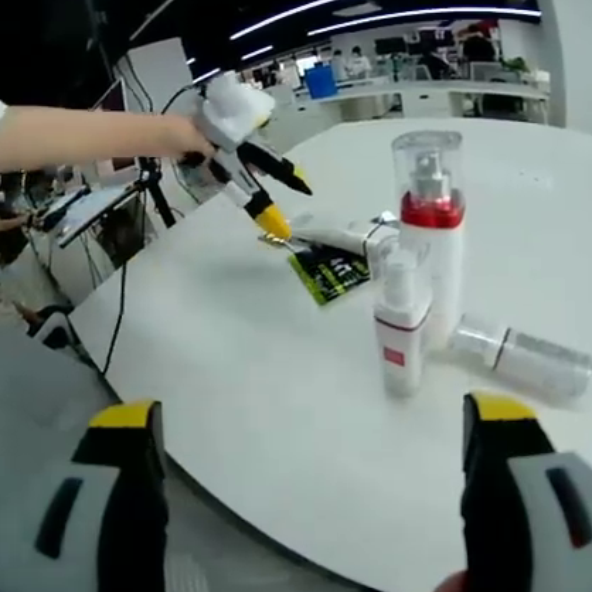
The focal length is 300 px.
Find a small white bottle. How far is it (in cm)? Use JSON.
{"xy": [404, 288], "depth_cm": 14.6}
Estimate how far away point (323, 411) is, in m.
0.207
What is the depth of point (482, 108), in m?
2.331
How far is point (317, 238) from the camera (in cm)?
37.8
